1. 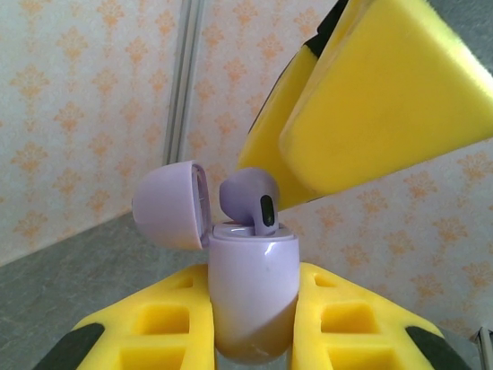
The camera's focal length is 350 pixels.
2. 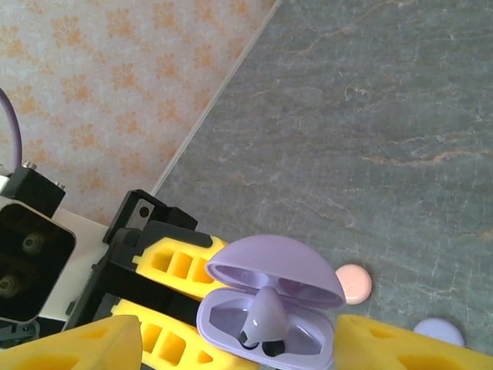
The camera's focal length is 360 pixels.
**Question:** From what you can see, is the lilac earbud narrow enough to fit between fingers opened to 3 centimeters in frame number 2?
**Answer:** Yes

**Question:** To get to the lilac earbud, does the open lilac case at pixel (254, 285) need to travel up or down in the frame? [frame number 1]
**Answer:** Up

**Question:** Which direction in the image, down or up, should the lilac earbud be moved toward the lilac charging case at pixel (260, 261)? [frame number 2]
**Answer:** Up

